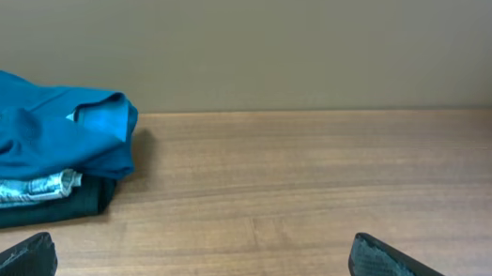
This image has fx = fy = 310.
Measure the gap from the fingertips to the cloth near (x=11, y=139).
362 mm
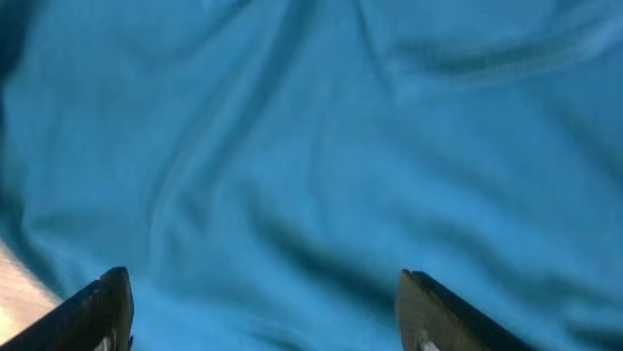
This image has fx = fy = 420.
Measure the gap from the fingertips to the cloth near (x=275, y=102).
179 mm
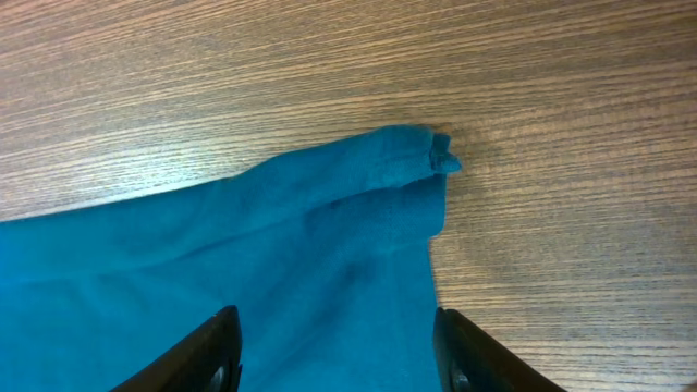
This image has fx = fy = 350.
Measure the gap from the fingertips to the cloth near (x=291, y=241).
97 mm
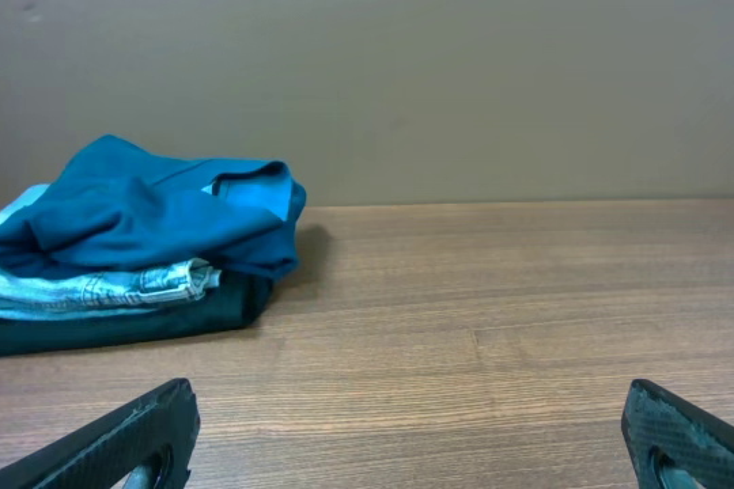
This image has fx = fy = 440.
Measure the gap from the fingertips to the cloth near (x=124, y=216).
364 mm
